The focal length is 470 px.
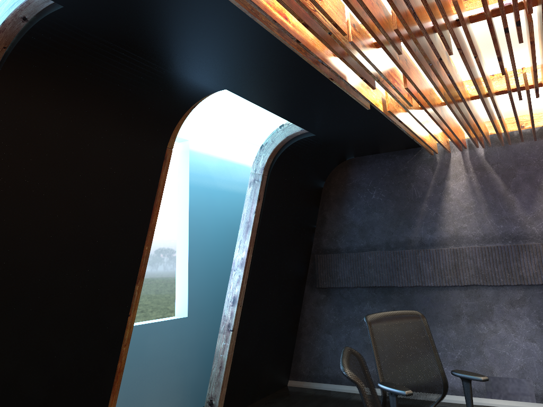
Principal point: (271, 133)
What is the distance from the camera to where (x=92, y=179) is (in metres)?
3.45

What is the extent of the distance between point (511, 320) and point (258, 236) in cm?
304

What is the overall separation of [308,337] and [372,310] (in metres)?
1.02

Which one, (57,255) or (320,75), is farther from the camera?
(320,75)

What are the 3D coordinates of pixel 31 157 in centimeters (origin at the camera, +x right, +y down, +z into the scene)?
(-157, 15, 304)

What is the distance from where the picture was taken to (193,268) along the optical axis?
591 cm

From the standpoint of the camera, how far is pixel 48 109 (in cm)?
311

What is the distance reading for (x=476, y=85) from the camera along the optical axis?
367 centimetres

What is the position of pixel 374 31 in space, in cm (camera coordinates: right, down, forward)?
(62, -62, 279)

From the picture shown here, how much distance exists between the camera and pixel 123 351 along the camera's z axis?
389cm

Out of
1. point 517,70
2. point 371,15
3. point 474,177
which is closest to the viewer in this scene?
point 371,15

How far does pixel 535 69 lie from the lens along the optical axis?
338 cm

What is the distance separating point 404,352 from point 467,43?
280 centimetres

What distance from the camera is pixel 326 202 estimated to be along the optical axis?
6.77 meters

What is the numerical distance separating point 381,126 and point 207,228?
2.74 m

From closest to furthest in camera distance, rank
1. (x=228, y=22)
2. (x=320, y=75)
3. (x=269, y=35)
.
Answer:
(x=228, y=22), (x=269, y=35), (x=320, y=75)

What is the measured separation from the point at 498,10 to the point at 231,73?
6.14 feet

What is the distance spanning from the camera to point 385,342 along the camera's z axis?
3410mm

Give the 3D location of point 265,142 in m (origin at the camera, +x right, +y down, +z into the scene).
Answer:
(-0.07, 0.11, 5.55)

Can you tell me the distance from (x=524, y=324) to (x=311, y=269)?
2.69 metres

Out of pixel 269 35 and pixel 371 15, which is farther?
pixel 269 35

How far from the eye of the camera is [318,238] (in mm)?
6704

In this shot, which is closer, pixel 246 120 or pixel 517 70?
pixel 517 70
